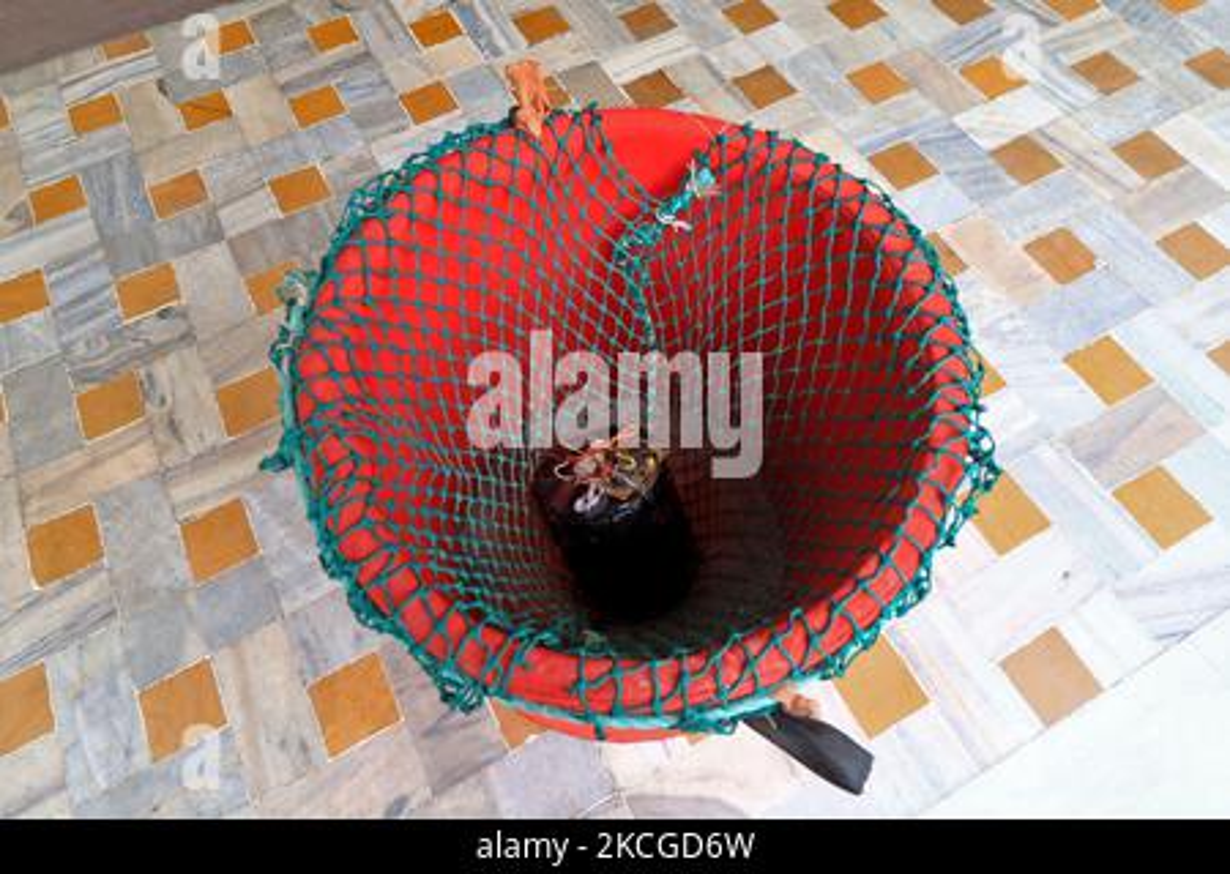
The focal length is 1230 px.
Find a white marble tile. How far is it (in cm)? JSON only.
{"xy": [963, 681], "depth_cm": 109.6}
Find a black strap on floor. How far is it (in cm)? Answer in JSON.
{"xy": [818, 749], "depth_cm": 82.2}
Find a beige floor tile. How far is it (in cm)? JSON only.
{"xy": [881, 689], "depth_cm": 109.6}
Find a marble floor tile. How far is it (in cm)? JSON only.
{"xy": [97, 714], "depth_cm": 110.7}
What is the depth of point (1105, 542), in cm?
115.2
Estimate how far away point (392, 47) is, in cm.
149.9
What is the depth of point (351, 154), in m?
1.413
